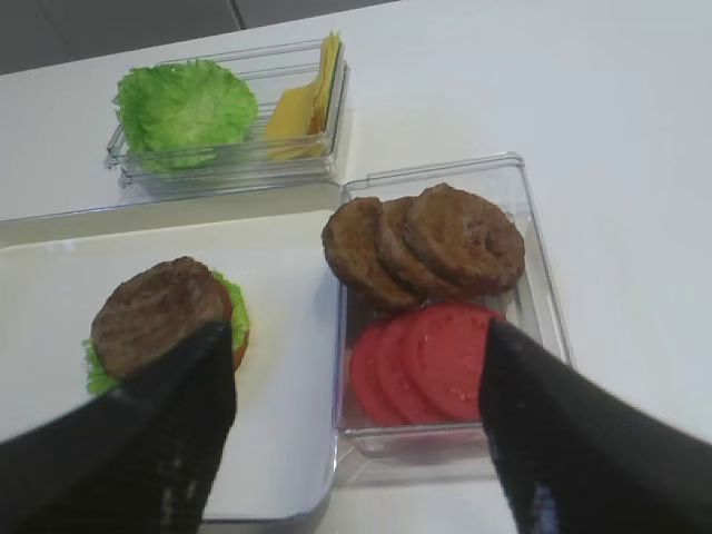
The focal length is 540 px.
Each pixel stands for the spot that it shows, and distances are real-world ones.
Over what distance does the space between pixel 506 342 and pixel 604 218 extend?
339mm

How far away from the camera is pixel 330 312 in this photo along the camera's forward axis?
1.309 ft

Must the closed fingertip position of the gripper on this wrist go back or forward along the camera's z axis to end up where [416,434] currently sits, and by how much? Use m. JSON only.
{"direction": "forward", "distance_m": 0.166}

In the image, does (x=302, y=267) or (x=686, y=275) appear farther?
(x=302, y=267)

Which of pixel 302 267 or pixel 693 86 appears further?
pixel 693 86

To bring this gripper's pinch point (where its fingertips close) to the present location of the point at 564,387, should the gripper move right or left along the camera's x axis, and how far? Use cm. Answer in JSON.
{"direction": "right", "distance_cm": 3.3}

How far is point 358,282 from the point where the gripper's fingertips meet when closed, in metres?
0.220

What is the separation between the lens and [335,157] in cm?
44.7

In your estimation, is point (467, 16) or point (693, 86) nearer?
point (693, 86)

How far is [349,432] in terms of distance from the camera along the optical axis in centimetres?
29.2

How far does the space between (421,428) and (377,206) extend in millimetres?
165

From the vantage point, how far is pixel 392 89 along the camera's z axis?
0.553 metres

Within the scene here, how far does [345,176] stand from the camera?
0.489m

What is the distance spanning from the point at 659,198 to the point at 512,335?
1.173 ft

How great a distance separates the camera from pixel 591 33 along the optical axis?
54.1cm

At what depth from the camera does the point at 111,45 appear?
101.9 centimetres

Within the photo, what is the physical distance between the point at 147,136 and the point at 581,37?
0.424m

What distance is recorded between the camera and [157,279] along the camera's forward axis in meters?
0.396

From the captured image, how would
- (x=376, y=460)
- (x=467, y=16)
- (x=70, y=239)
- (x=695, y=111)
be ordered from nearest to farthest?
(x=376, y=460)
(x=695, y=111)
(x=70, y=239)
(x=467, y=16)

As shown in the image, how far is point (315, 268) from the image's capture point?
427mm

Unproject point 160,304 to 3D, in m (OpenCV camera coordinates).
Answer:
(-0.140, 0.038, 0.384)

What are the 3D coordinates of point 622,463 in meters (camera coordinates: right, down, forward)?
(0.031, 0.025, 0.064)

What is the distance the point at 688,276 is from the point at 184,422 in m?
0.368

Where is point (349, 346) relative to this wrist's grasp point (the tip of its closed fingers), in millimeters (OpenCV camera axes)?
(-5, 36, 222)

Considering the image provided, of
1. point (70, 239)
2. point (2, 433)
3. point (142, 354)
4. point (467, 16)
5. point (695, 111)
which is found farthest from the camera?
point (467, 16)

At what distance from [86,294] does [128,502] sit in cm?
43.9

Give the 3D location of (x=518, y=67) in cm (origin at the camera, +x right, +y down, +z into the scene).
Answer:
(15.6, -17.8, 53.3)
